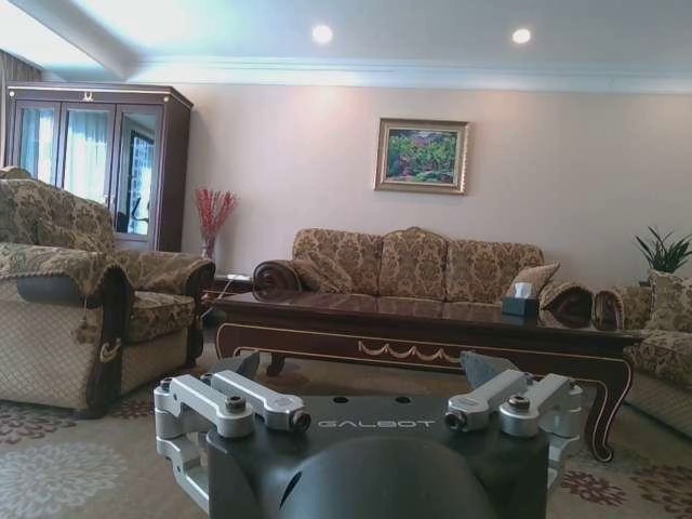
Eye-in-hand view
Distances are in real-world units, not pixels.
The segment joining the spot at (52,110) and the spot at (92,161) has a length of 0.6 m.
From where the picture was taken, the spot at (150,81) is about 4.0 m away.
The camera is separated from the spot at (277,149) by 3.9 m.
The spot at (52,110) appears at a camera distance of 3.7 m.
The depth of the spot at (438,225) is 3.7 m.
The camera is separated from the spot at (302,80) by 3.9 m.
